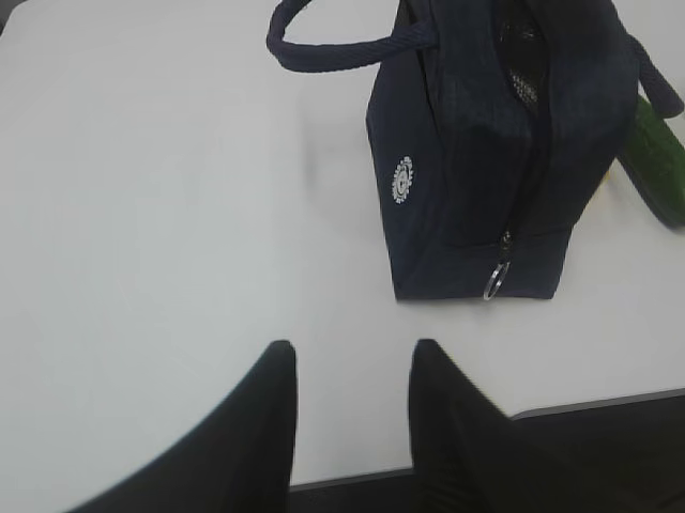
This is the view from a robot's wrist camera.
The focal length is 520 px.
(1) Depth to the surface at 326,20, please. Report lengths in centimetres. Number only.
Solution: 64.3
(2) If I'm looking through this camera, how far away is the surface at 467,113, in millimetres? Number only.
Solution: 281
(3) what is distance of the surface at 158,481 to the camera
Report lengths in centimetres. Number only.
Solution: 6.7
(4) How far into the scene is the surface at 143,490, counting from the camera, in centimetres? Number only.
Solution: 6.5
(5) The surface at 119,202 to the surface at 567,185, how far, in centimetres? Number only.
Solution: 37.1
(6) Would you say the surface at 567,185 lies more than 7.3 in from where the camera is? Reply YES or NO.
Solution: YES.
